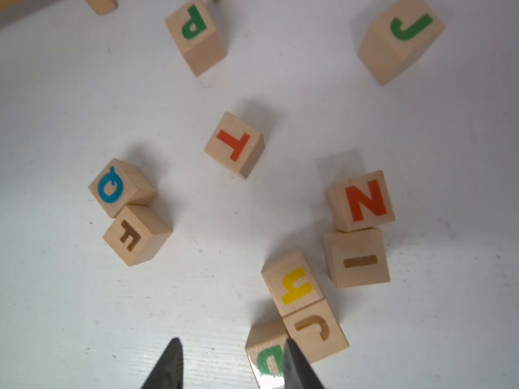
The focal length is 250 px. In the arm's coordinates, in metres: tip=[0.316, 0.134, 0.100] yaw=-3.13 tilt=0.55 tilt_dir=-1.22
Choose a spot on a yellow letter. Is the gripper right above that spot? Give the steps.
Yellow letter: at (294, 285)
Where the gripper would land: (259, 292)
Gap right in the picture ≈ 0.025 m
Gap up in the picture ≈ 0.013 m
Picture right, in the arm's axes = (cos(yaw), sin(yaw)) = (cos(-3.13), sin(-3.13)) = (-1.000, -0.012)
Picture up, in the arm's axes = (-sin(yaw), cos(yaw)) = (0.012, -1.000)
Move = gap right * picture right + gap up * picture up = 0.025 * (-1.000, -0.012) + 0.013 * (0.012, -1.000) = (-0.025, -0.013) m
Goal = tip + move = (0.316, 0.134) + (-0.025, -0.013) = (0.291, 0.121) m
Length of the move = sqrt((-0.025)^2 + (-0.013)^2) = 0.028 m
Lined up (within 0.02 m)? 0.028 >= 0.02, so no
